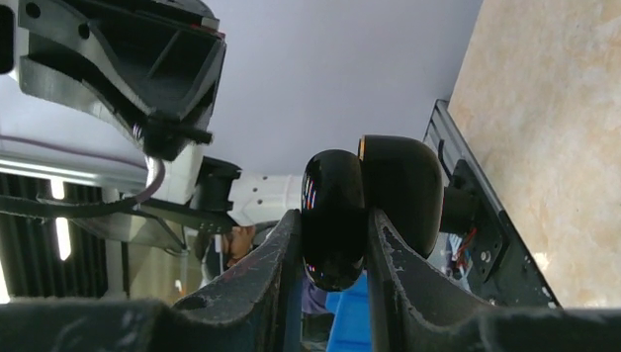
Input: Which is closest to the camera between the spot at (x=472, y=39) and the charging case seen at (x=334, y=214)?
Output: charging case seen at (x=334, y=214)
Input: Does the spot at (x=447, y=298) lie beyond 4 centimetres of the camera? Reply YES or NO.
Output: YES.
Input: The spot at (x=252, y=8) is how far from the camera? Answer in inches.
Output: 29.0
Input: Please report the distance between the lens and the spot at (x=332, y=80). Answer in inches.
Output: 31.4
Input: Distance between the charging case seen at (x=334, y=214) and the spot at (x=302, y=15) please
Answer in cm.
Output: 67.3
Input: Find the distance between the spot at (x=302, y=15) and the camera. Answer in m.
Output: 0.739
